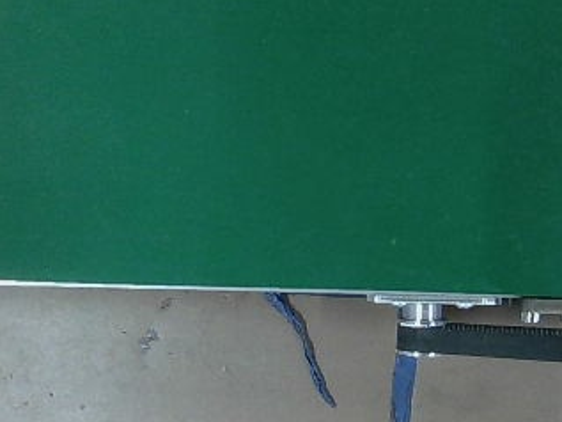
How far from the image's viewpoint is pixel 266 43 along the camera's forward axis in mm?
307

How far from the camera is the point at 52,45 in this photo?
312 millimetres

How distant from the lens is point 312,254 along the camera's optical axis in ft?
0.995

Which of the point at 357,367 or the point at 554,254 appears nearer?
the point at 554,254

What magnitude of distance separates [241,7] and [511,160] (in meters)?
0.112

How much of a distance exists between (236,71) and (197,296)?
0.116 m

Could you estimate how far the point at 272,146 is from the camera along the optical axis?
1.003 ft

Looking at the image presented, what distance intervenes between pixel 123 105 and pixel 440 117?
116 millimetres

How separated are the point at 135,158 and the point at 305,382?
13.4cm

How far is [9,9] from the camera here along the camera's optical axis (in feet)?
1.028

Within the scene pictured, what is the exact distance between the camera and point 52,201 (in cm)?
31.0

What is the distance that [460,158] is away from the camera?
11.86 inches

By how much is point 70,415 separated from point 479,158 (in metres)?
0.220

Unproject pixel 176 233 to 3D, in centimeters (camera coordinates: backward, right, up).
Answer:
(-30.7, -3.9, -0.8)

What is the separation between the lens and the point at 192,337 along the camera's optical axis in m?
0.378

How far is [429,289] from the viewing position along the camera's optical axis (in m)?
0.300

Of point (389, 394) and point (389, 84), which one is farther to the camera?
point (389, 394)

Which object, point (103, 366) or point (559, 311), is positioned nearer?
point (559, 311)

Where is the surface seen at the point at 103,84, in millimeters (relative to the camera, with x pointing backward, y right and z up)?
(-310, -65, 46)

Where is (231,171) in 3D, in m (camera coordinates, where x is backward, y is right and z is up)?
(-0.306, -0.018, 0.014)

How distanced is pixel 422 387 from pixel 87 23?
0.209m
